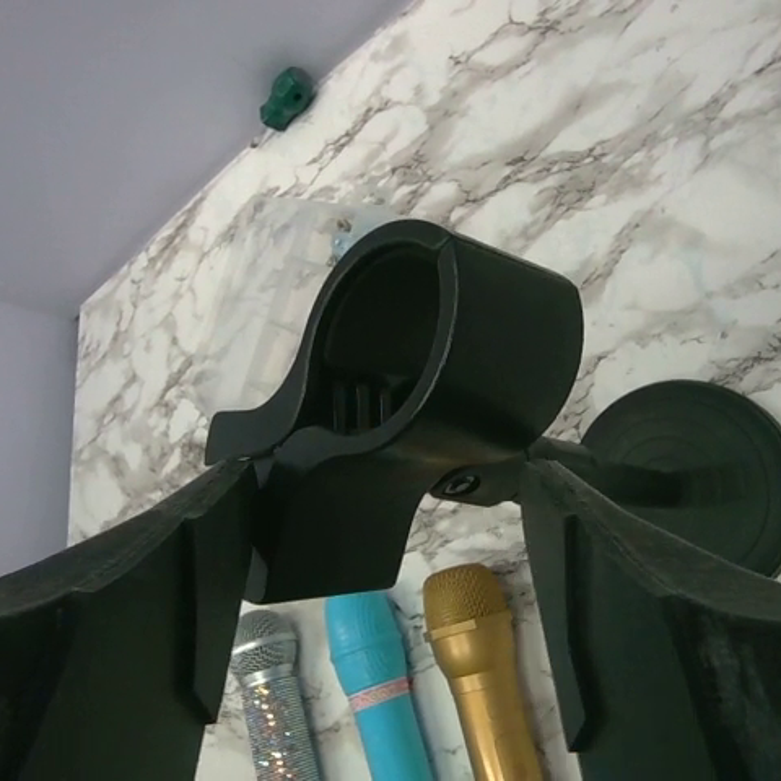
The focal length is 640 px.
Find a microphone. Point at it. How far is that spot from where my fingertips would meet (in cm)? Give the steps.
Where the fingertips would meet: at (391, 478), depth ≈ 14.9 cm
Microphone: at (267, 641), depth ≈ 44.1 cm
Forward = object depth − fingertip depth = 44.1 − 14.9 = 29.2 cm
Right of the fingertips ≈ -9.8 cm
Down from the fingertips ≈ 15.2 cm
Straight-line distance = √(forward² + right² + down²) = √(29.2² + (-9.8)² + 15.2²) = 34.3 cm
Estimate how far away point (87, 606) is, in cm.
7.0
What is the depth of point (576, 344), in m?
0.129
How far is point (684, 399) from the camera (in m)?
0.312
